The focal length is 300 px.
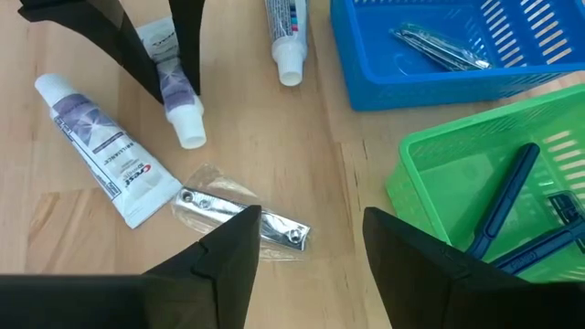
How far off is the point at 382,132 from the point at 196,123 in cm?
12.3

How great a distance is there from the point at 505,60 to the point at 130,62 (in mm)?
262

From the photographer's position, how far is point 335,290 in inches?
6.82

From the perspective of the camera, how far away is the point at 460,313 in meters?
0.056

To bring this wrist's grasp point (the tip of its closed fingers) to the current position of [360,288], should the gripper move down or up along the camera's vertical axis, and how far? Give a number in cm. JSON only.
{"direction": "down", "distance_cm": 5.4}

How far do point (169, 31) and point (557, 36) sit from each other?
0.845 feet

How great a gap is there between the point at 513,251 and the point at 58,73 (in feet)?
1.002

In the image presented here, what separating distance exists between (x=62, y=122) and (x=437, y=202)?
0.231 metres

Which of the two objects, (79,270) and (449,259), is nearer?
(449,259)

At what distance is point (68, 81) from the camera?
7.60 inches

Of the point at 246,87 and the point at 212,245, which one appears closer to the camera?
the point at 212,245

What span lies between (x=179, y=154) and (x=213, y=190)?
32 millimetres

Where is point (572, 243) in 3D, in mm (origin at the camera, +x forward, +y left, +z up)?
(190, -182, -50)

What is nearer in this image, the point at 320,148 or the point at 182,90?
the point at 182,90

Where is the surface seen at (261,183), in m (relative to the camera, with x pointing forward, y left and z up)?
(0.187, 0.018, -0.010)

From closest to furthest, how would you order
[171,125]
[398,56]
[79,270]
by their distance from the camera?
[79,270] < [171,125] < [398,56]

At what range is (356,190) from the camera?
192 mm

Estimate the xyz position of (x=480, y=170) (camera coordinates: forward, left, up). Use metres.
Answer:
(0.202, -0.130, -0.003)

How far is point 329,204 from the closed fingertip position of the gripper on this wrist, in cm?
8.0

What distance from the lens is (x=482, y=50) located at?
0.233 metres

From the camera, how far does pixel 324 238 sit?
0.595 feet

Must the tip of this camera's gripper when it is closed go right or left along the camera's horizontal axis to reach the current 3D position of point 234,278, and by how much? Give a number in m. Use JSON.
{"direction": "left", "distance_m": 0.024}

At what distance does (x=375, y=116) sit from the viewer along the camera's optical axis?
210 millimetres

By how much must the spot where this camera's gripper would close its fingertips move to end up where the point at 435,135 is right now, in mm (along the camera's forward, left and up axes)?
(36, -61, 34)

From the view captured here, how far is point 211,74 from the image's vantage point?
8.10 inches

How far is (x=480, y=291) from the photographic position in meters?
0.053

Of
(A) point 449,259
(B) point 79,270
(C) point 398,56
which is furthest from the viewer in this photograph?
(C) point 398,56
